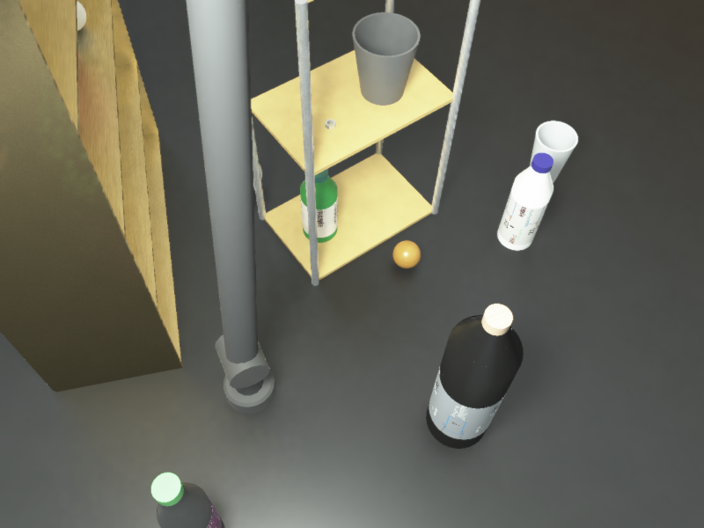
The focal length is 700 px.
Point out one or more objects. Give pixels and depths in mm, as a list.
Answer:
- cup (385, 70): 902 mm
- ball (407, 254): 1107 mm
- bottle (183, 504): 745 mm

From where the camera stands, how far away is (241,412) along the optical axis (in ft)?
3.275

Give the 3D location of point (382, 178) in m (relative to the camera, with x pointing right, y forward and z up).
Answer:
(0.054, 1.236, 0.152)

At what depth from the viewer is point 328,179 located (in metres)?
1.065

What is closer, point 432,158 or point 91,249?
point 91,249

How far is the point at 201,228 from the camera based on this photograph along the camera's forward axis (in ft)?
3.865

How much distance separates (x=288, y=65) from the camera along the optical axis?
1397mm

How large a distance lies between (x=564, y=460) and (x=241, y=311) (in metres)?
0.513

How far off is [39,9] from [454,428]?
27.23 inches

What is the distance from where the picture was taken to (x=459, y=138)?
1299 mm

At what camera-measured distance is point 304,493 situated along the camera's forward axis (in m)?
0.945

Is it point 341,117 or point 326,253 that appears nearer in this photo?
point 341,117

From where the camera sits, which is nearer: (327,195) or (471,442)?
(471,442)

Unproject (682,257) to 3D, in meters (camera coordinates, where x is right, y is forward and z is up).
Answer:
(0.552, 1.164, 0.011)

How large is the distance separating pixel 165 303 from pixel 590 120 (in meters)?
0.854

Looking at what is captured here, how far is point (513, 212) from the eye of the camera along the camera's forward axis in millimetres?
1097

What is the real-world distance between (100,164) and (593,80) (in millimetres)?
996

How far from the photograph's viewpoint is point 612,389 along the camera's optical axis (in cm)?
103.4
